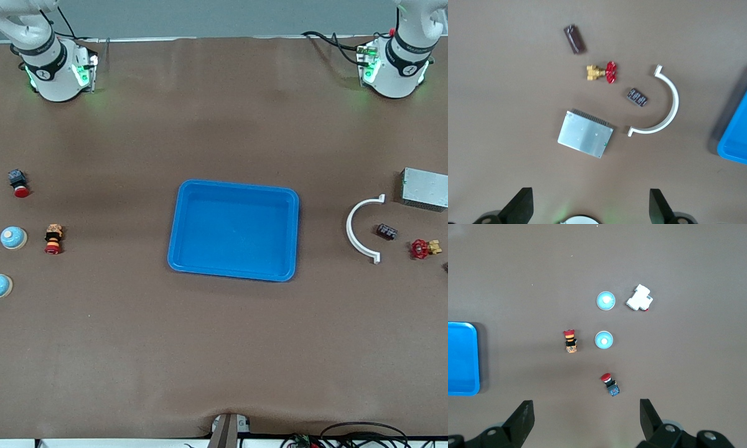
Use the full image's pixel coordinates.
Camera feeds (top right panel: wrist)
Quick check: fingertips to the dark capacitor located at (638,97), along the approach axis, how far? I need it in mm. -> 344 mm.
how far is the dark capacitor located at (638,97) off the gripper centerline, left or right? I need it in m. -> Right 0.097 m.
